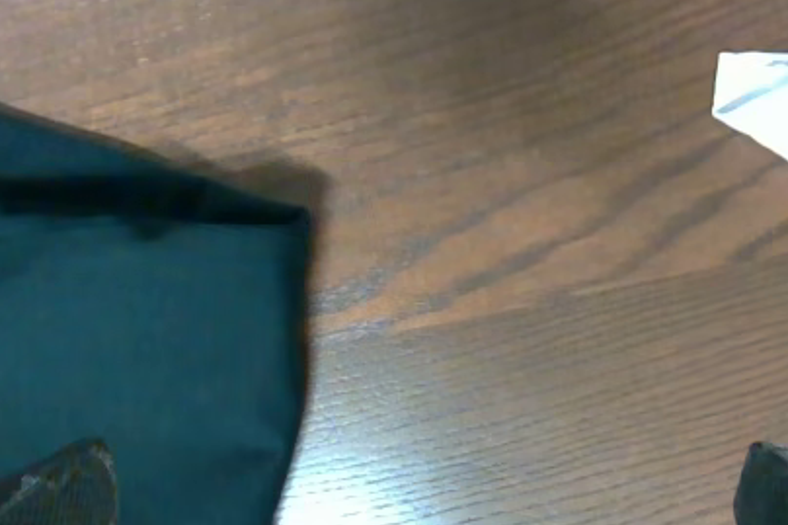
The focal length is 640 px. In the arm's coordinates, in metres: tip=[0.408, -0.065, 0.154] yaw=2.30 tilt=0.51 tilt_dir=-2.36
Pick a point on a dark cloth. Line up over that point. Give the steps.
Dark cloth: at (53, 285)
Where the gripper would land: (435, 378)
Error right in the image ≈ -0.147 m
Error up in the image ≈ 0.036 m
Image right, in the arm's axes = (cos(yaw), sin(yaw)) = (cos(2.30), sin(2.30)) = (-0.666, 0.746)
Image up, in the arm's axes = (-sin(yaw), cos(yaw)) = (-0.746, -0.666)
Move = error right * image right + error up * image up = -0.147 * (-0.666, 0.746) + 0.036 * (-0.746, -0.666) = (0.071, -0.134) m
Target = tip + move = (0.408, -0.065) + (0.071, -0.134) = (0.479, -0.199) m
Length of the move = sqrt(0.071^2 + (-0.134)^2) = 0.152 m
Lined up to begin with (within 0.02 m)? 0.152 >= 0.02, so no
